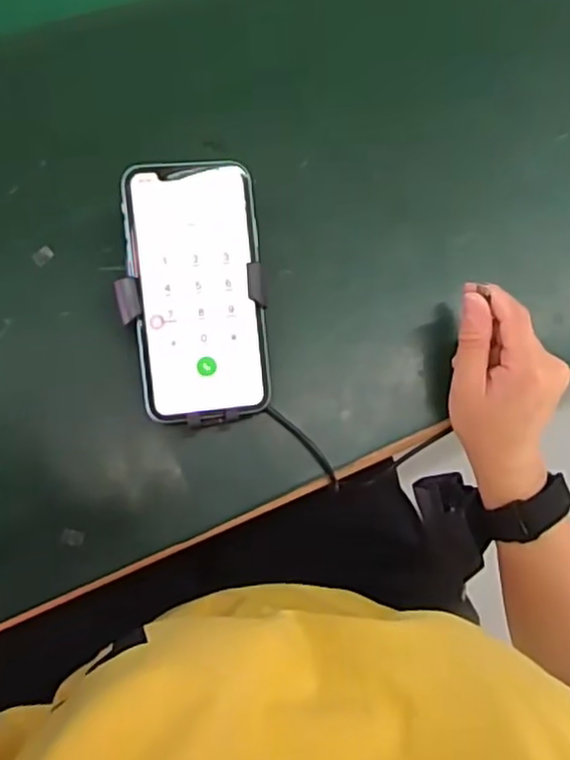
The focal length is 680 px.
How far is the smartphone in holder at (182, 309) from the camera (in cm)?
41.8
